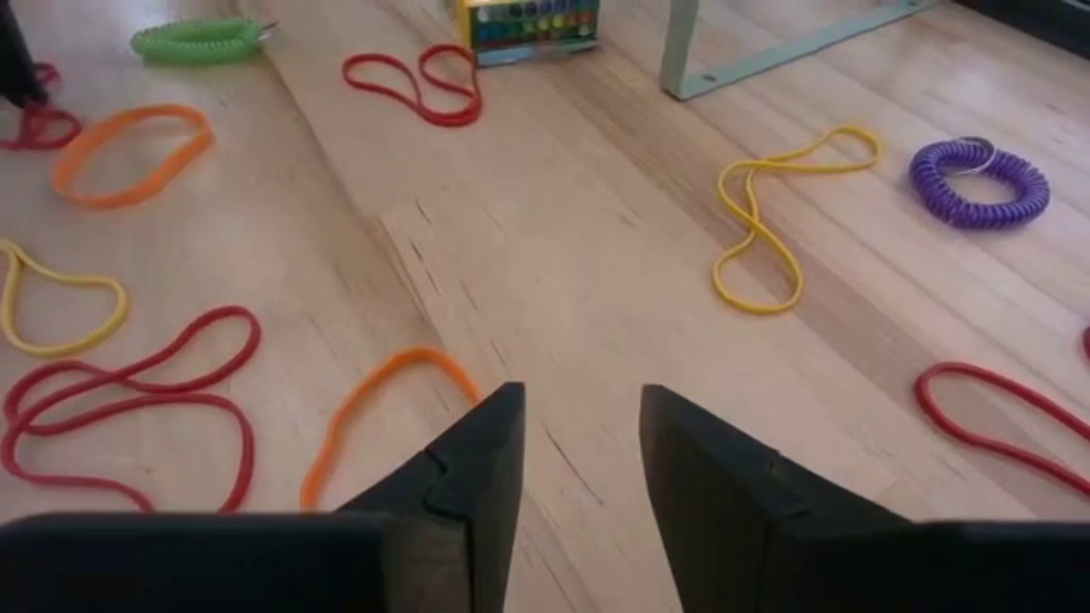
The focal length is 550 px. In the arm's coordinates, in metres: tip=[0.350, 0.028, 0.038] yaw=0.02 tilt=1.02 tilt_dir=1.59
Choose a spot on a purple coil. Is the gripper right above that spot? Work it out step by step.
Purple coil: pixel (975, 177)
Spot straight below the gripper: (580, 497)
Error right in the image ≈ 0.178 m
Error up in the image ≈ 0.138 m
Image right, in the arm's axes = (cos(yaw), sin(yaw)) = (cos(0.02), sin(0.02)) = (1.000, 0.020)
Image up, in the arm's axes = (-sin(yaw), cos(yaw)) = (-0.020, 1.000)
Move = error right × image right + error up × image up = 0.178 × (1.000, 0.020) + 0.138 × (-0.020, 1.000) = (0.175, 0.142) m
Target = tip + move = (0.350, 0.028) + (0.175, 0.142) = (0.525, 0.170) m
Distance to move = √(0.175² + 0.142²) = 0.225 m
Lined up (within 0.02 m)? 0.225 ≥ 0.02, so no
